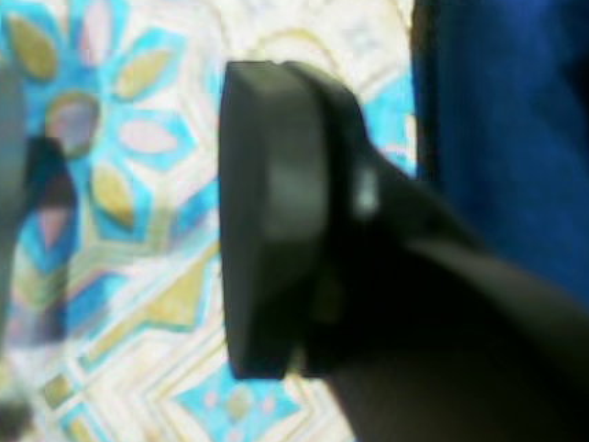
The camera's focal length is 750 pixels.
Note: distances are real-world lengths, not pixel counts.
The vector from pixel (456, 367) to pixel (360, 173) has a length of 25 mm.
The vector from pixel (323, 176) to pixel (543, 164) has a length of 152 mm.
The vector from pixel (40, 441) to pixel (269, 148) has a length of 127 mm.
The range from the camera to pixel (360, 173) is 92 mm.
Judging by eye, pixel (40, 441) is 183 mm from the camera.
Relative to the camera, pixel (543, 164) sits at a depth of 228 mm.
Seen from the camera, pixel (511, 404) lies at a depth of 72 mm.
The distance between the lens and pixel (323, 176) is 91 mm.
